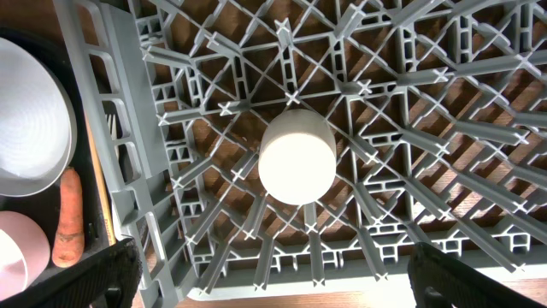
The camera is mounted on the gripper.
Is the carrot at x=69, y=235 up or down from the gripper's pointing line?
For pointing at the carrot at x=69, y=235, the required vertical shift in the gripper's own frame is down.
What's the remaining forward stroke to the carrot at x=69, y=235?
To be level with the carrot at x=69, y=235, the gripper must still advance 19.1 cm.
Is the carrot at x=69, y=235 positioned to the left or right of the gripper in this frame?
To bring the tool in line with the carrot at x=69, y=235, nudge it left.
